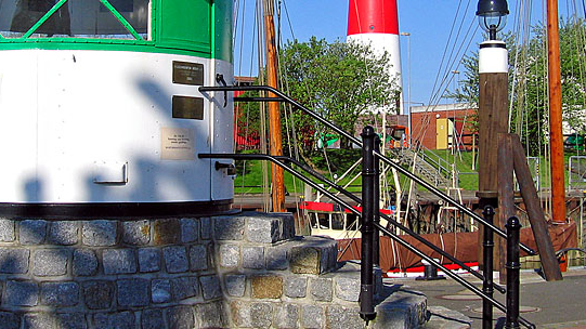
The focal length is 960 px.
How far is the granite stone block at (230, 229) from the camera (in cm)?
845.3
